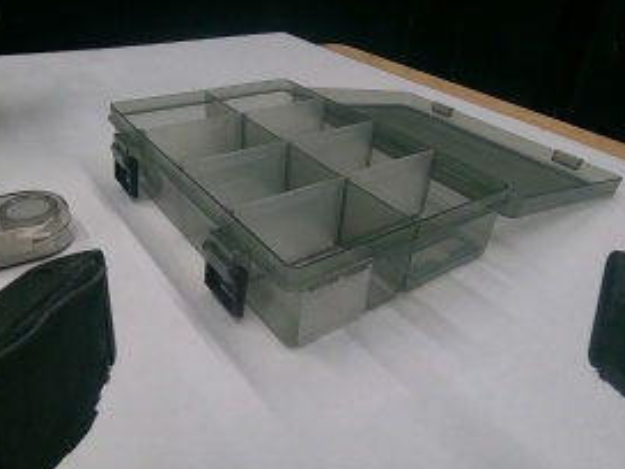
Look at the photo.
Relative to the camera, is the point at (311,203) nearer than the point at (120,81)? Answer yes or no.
yes

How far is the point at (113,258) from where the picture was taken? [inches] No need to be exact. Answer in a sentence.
By my estimate, the point at (113,258) is 9 inches from the camera.

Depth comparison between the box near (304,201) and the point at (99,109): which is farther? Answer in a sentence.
Of the box near (304,201) and the point at (99,109), the one sitting further away is the point at (99,109).

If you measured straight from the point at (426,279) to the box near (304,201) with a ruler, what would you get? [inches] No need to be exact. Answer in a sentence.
Going straight from the point at (426,279) to the box near (304,201) covers 3 inches.

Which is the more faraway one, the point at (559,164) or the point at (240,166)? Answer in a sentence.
Ranking the point at (559,164) and the point at (240,166) by depth, the farther comes out as the point at (559,164).

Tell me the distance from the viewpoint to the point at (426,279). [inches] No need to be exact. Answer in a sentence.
From the lens, the point at (426,279) is about 9 inches away.

